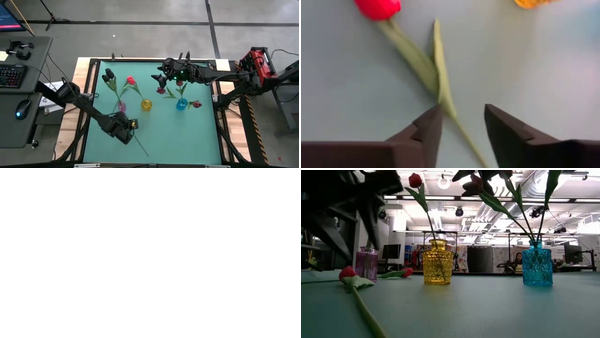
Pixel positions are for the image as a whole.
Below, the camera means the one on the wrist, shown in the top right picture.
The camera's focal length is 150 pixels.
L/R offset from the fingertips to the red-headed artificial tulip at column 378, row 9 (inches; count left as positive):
2.8
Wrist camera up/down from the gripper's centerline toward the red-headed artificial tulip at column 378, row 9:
up
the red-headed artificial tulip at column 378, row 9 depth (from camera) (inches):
4.8
